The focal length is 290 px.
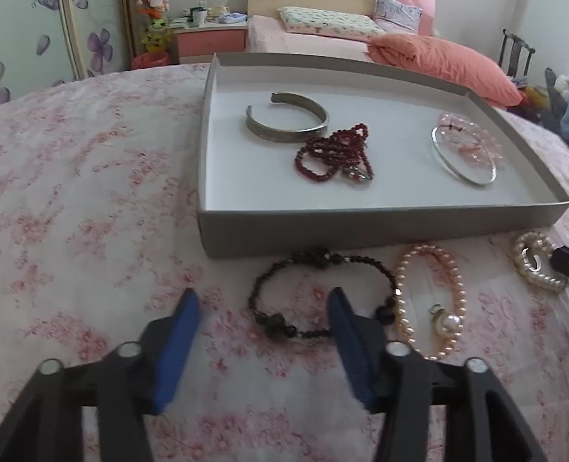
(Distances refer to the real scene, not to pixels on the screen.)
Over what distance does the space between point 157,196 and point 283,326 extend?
10.7 cm

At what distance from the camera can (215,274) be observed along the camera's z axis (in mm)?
133

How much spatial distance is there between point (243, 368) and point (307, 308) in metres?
0.040

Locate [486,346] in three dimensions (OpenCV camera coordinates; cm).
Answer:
(11.3, 6.4, 12.0)

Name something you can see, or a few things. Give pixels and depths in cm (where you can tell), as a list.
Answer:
- pink nightstand (210,41): 146.7 cm
- silver bangle (463,171)
- grey tray (382,231): 13.8 cm
- pink pearl bracelet (456,285)
- black bead bracelet (319,257)
- silver cuff (289,134): 19.3 cm

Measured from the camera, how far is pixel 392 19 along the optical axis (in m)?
1.551

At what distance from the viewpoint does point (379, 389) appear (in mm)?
65

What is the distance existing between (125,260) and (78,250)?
0.033 metres

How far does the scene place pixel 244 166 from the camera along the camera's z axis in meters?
0.178

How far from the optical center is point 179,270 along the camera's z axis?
0.132 meters

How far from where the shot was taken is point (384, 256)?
0.149m

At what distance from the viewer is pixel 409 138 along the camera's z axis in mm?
228

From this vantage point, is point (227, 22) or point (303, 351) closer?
point (303, 351)

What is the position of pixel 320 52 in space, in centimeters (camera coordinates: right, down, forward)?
(19.1, -87.0, 119.5)

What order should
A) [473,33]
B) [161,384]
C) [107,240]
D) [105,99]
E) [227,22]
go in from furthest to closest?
[473,33]
[227,22]
[105,99]
[107,240]
[161,384]

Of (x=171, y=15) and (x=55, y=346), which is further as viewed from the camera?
(x=171, y=15)

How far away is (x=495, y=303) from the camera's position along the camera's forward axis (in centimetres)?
13.7

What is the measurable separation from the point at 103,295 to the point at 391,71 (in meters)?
0.332
